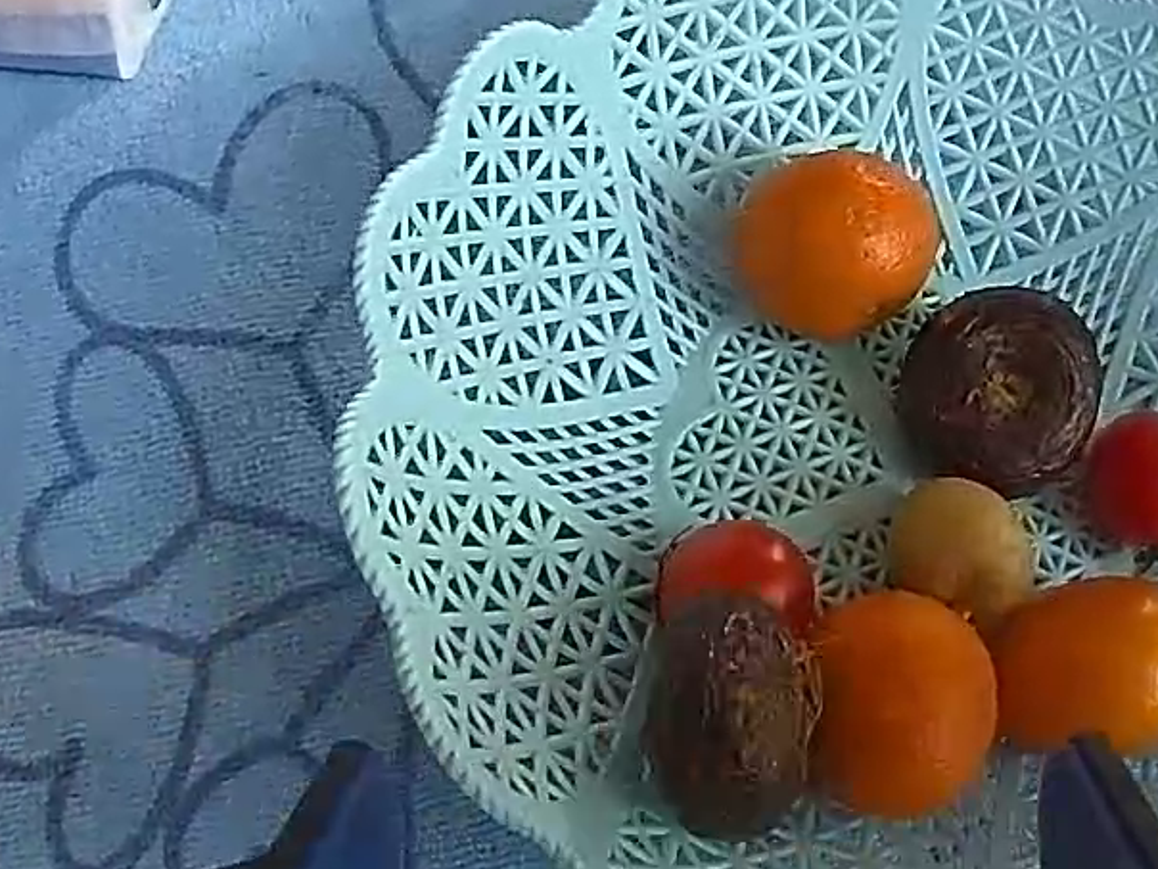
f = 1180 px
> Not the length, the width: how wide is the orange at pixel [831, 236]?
0.040 m
